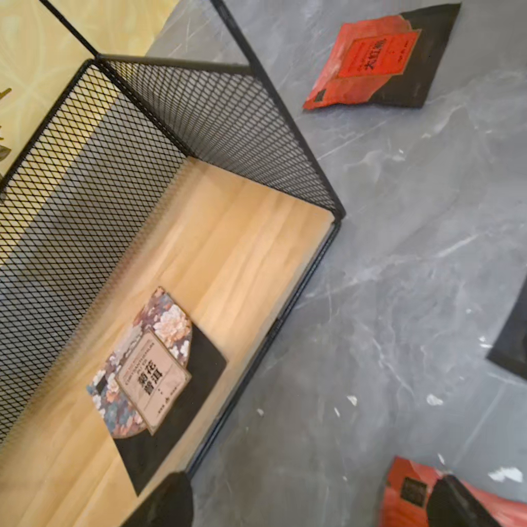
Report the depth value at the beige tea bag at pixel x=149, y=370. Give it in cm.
20.4
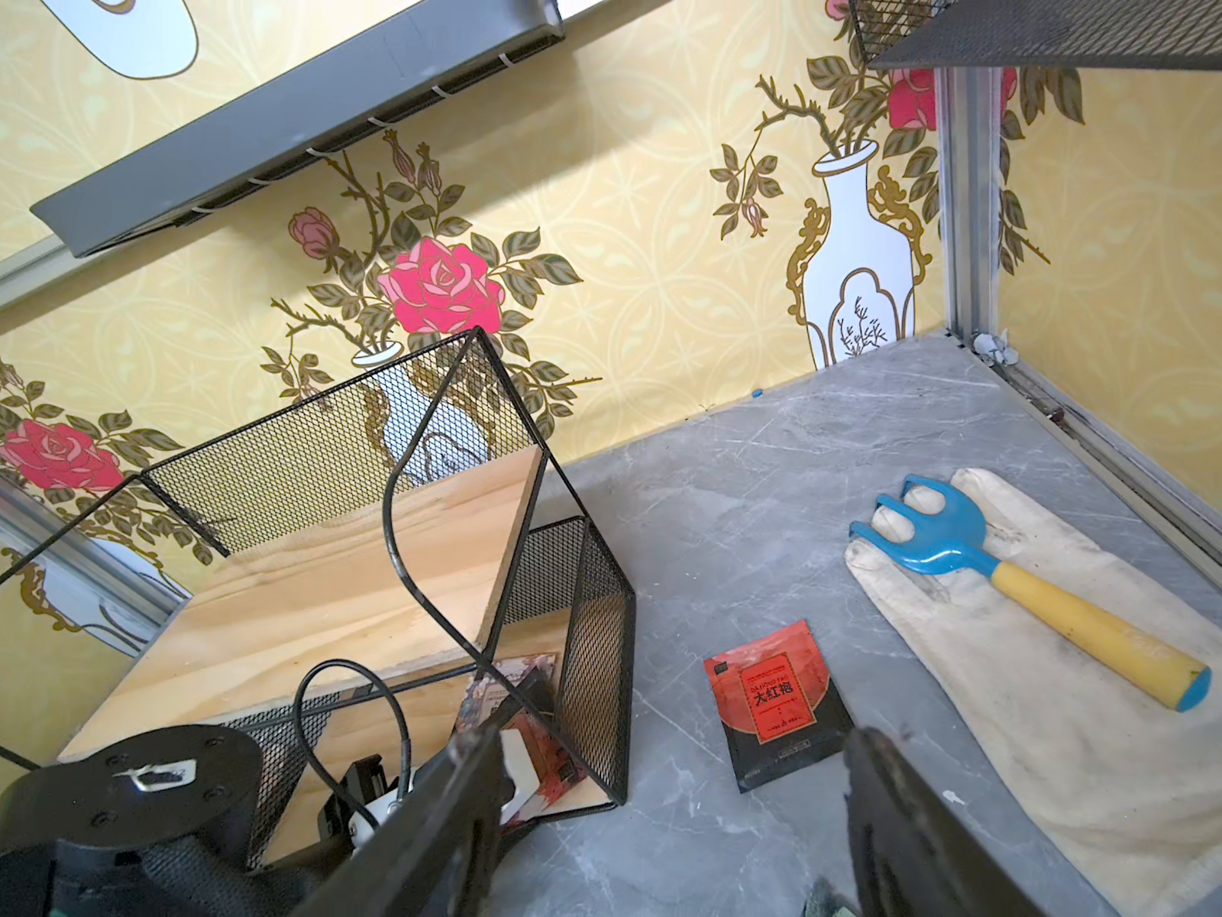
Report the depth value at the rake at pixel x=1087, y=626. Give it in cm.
28.8
